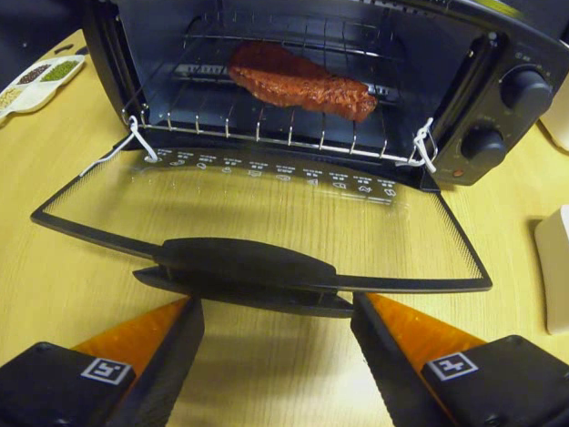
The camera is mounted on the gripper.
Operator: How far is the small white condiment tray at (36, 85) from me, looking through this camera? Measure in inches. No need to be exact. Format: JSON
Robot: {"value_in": 11}
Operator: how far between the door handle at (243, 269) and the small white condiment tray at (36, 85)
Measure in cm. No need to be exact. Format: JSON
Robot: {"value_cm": 44}
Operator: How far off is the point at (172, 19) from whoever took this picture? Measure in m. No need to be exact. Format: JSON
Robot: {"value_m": 0.21}
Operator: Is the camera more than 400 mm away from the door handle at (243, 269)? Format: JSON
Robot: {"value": false}
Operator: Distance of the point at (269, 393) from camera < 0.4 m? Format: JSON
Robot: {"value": true}
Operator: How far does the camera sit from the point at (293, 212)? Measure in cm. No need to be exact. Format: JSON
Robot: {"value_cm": 23}
